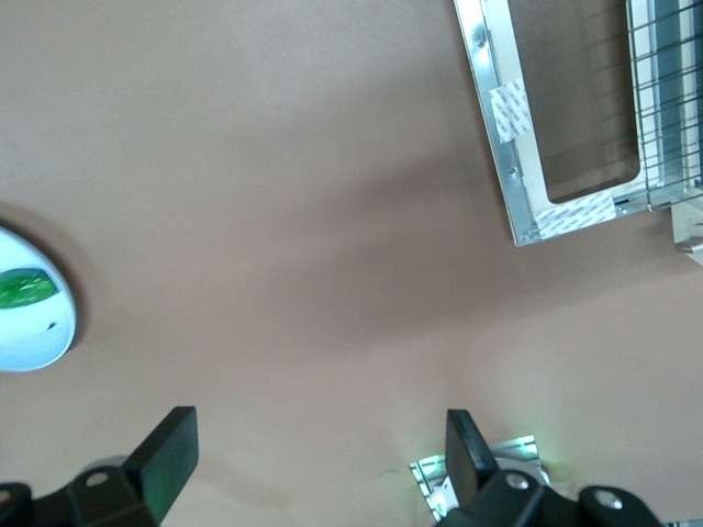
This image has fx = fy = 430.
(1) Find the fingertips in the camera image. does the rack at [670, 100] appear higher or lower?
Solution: Higher.
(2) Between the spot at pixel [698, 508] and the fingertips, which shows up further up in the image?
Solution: The fingertips.
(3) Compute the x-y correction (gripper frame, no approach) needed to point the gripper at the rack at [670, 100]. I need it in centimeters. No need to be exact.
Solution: Right: 29 cm, then up: 17 cm.
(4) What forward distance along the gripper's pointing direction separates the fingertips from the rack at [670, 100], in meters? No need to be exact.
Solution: About 0.25 m.
